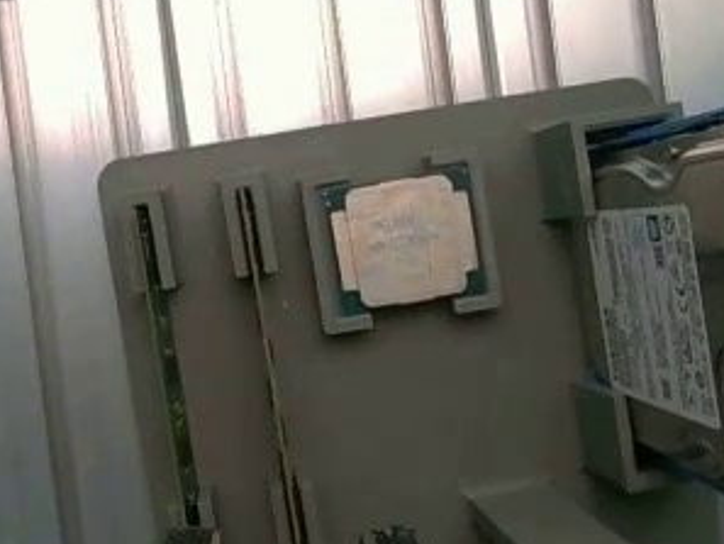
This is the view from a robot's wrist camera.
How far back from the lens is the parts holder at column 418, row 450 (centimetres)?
approximately 36.0 centimetres
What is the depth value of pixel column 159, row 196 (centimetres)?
approximately 32.5 centimetres
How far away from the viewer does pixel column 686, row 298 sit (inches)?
approximately 11.1 inches
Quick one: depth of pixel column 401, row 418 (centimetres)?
approximately 35.9 centimetres
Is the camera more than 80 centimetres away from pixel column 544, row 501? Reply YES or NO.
NO
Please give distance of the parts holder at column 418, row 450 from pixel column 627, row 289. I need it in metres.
approximately 0.096 metres
